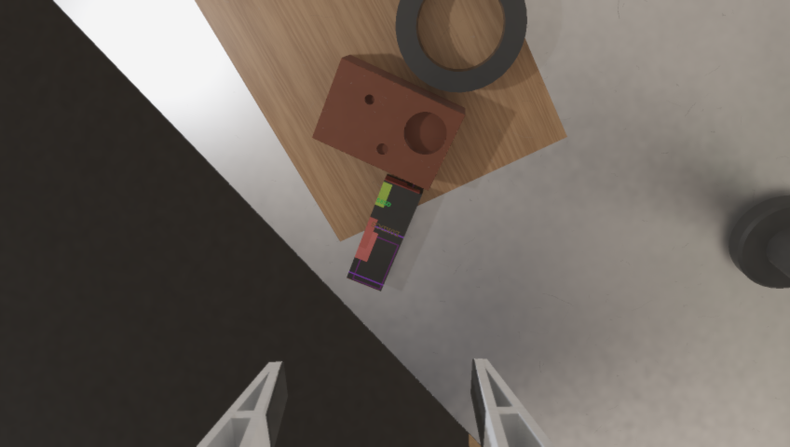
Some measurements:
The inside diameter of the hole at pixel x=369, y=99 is 1 cm.
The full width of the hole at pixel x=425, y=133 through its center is 4 cm.
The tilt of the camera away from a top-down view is 23°.
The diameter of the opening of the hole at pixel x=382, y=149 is 1 cm.
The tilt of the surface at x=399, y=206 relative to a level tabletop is 0°.
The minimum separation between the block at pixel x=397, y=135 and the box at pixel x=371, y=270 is 1 cm.
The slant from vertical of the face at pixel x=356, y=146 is 90°.
